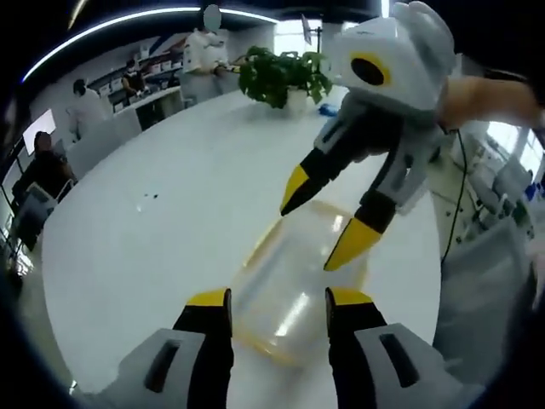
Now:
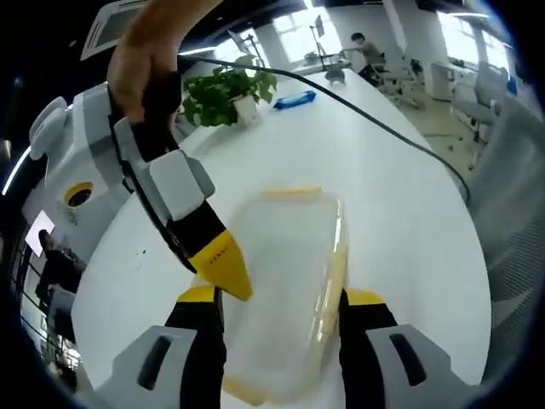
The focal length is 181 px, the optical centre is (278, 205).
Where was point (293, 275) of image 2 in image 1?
[305, 274]
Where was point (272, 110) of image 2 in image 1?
[315, 111]
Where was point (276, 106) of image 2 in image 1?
[320, 110]
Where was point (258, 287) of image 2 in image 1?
[273, 274]
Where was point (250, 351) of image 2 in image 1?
[252, 327]
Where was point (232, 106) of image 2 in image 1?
[285, 93]
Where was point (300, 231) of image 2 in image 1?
[319, 240]
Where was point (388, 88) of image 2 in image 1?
hidden
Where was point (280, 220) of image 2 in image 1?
[304, 224]
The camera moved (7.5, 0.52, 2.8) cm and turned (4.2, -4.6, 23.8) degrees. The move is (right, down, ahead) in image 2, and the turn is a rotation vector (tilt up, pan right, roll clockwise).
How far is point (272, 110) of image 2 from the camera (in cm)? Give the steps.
In image 1: (315, 111)
Lens distortion: too large to triangulate
Depth by eye ≈ 71.1 cm
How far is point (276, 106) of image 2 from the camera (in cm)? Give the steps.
In image 1: (320, 110)
Lens distortion: too large to triangulate
Depth by eye ≈ 68.1 cm
